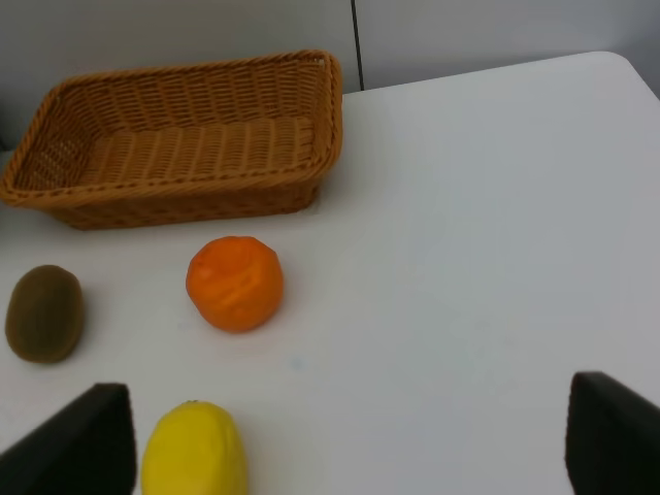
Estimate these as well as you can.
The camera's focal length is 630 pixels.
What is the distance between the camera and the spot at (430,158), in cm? 59.7 centimetres.
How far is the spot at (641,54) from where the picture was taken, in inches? 28.3 inches.
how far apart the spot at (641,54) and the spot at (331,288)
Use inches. 19.1 inches.
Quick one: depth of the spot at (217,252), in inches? 18.2 inches.
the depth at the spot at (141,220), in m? 0.559 metres.
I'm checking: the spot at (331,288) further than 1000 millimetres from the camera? No.
